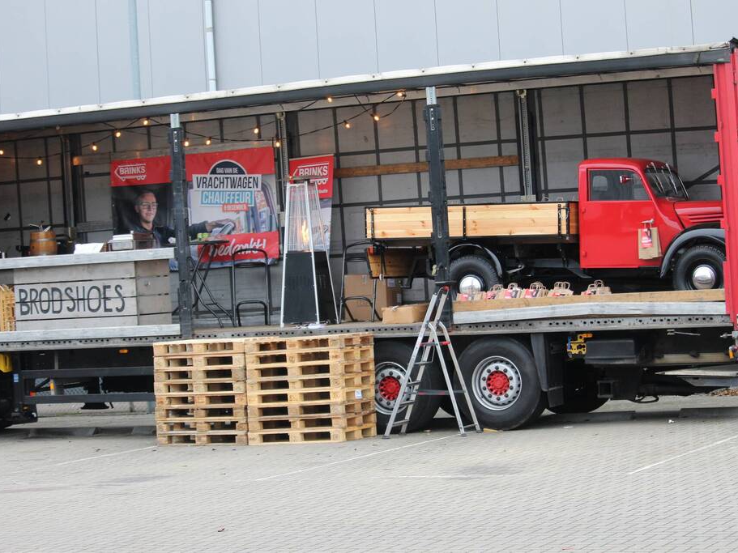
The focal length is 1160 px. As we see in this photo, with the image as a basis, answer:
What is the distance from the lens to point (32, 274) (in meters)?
15.5

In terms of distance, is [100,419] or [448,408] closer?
[448,408]

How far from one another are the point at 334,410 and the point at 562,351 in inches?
107

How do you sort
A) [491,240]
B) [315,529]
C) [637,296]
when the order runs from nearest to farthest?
1. [315,529]
2. [637,296]
3. [491,240]

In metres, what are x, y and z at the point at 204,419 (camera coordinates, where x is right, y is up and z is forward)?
(-1.99, -1.73, 14.08)

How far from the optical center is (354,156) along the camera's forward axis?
20.0 meters

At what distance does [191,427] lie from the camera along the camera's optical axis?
14.4m

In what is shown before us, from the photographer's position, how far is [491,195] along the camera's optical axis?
19.2 m

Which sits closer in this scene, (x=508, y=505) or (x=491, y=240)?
(x=508, y=505)

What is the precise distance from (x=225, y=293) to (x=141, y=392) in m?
4.94

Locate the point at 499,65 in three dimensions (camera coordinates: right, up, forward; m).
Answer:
(1.51, 2.44, 13.46)

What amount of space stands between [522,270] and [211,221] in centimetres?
631

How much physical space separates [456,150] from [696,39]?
13.9ft

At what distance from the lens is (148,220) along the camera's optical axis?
20976 millimetres

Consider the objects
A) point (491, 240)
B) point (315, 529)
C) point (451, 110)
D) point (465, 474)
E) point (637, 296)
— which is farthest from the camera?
point (451, 110)

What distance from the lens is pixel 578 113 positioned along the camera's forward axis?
1862 cm

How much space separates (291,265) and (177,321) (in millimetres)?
4968

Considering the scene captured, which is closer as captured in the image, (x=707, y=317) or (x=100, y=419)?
(x=707, y=317)

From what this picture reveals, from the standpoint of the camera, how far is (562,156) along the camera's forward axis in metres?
18.7

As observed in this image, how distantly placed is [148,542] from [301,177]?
1244 cm

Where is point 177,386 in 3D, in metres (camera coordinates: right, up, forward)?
(-2.40, -1.38, 14.56)

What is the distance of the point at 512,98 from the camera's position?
1897 cm

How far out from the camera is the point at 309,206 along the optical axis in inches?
659
